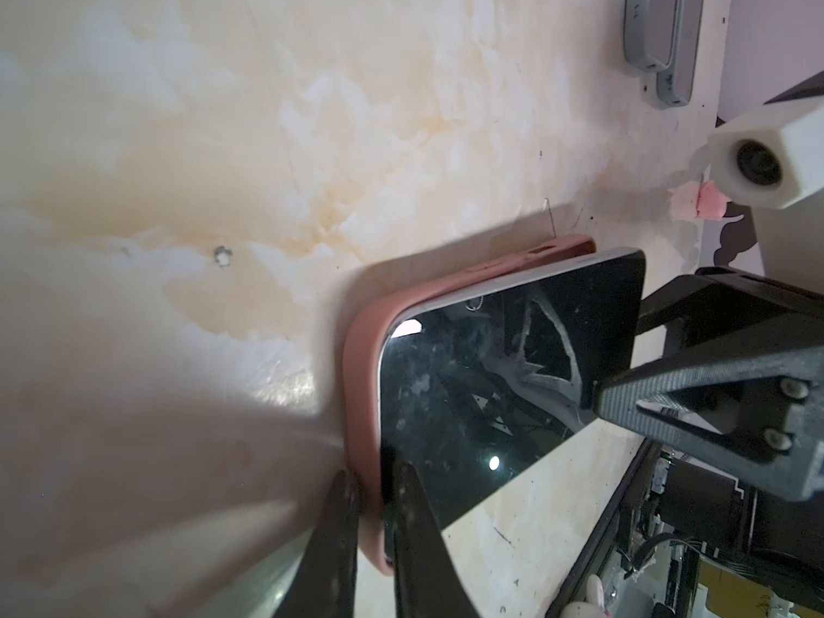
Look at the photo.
Q1. how far ahead of the gripper tips is the pink phone case at pixel (363,368) along its axis
A1. 7 mm

Q2. Does the hand's line of travel pass the pink phone case at pixel (363,368) at a distance of 10 mm or less?
1. Yes 2. No
A2. 2.

